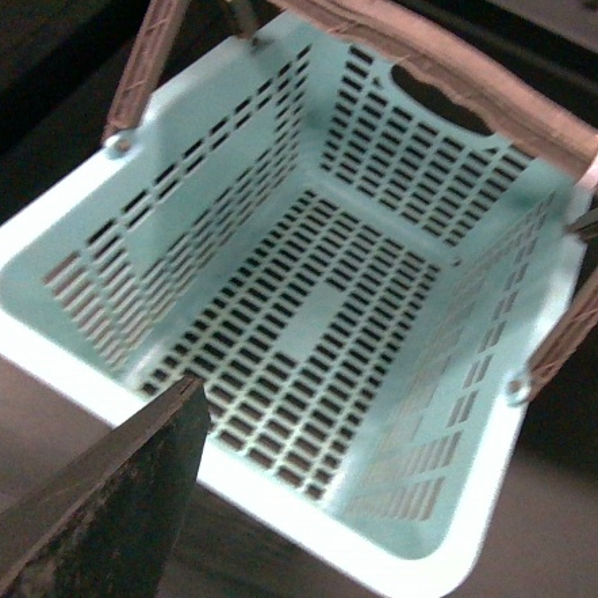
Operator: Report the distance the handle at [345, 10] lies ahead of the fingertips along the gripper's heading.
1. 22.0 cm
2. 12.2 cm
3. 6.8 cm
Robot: 1
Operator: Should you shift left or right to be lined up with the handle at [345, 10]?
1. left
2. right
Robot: 1
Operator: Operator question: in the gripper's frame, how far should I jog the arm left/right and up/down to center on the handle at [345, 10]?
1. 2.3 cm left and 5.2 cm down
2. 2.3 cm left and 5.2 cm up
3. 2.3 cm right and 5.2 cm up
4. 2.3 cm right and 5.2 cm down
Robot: 2
